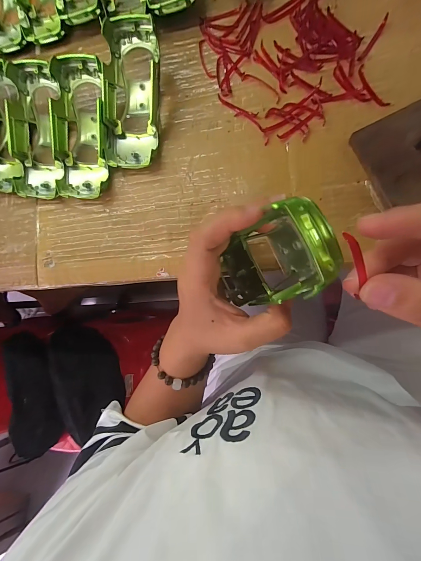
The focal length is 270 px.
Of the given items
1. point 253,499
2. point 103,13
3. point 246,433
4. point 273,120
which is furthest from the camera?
point 103,13

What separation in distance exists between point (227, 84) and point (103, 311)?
0.864 metres

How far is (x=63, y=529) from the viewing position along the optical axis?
158mm

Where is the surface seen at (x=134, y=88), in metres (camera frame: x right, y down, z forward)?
(-0.079, -0.200, 0.286)

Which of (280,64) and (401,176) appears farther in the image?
(280,64)

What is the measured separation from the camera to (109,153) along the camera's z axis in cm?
28.1

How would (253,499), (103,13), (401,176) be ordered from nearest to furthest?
1. (253,499)
2. (401,176)
3. (103,13)

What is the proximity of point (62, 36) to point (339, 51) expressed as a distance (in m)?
0.301

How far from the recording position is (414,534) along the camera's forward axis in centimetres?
13.7

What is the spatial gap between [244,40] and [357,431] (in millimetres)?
358

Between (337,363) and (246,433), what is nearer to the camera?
(246,433)

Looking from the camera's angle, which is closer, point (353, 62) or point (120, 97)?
point (353, 62)

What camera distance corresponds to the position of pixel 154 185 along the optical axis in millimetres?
284

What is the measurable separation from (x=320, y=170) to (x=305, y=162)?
0.053 ft

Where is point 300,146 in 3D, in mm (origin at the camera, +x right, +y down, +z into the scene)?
(84, -125, 256)

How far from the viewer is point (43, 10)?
0.328 metres

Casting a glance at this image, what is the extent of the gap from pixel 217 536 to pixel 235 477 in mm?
29

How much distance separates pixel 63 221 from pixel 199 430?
0.256 metres

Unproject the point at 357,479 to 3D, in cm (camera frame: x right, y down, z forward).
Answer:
(8.6, 11.6, 16.0)

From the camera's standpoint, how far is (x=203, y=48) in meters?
0.282

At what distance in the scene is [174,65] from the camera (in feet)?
0.950

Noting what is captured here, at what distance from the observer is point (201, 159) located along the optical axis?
0.903 ft

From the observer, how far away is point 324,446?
0.179 m
